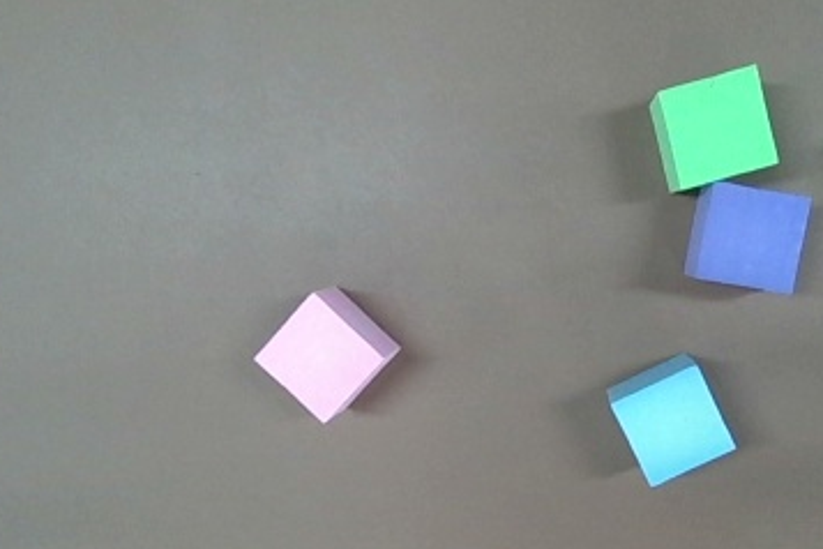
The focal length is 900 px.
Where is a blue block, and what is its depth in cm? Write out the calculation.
Pixel: (669, 418)
Opposite edges: (628, 439), (714, 399)
Size in pixels = sqrt((714 - 628)^2 + (439 - 399)^2) = 95 px
Physical size: about 5.9 cm
Distance = focal length * physical size / size in pixels = 900 * 5.9 / 95 = 55.9 cm
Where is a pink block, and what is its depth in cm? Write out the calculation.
Pixel: (330, 349)
Opposite edges: (291, 391), (363, 313)
Size in pixels = sqrt((363 - 291)^2 + (391 - 313)^2) = 106 px
Physical size: about 6.9 cm
Distance = focal length * physical size / size in pixels = 900 * 6.9 / 106 = 58.6 cm
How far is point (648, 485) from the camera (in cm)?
63.6
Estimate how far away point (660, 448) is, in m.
0.568
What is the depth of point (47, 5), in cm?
59.8
